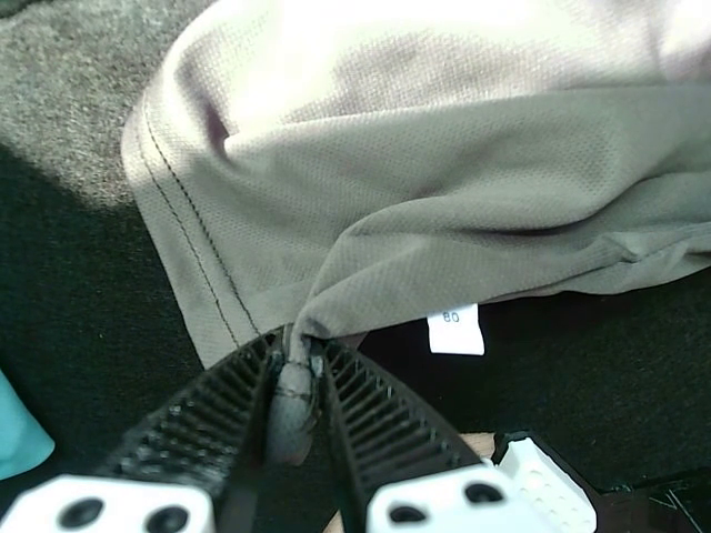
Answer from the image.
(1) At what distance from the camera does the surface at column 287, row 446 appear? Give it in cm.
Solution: The camera is 11.8 centimeters from the surface at column 287, row 446.
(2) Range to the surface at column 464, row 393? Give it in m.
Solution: Approximately 0.209 meters.
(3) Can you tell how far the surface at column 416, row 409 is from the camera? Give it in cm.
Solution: Roughly 9.8 centimeters.
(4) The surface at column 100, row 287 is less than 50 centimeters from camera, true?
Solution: Yes.
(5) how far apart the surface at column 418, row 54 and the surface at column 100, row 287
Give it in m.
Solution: My estimate is 0.143 meters.
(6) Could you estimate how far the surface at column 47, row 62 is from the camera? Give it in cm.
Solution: It's about 16.5 centimeters away.
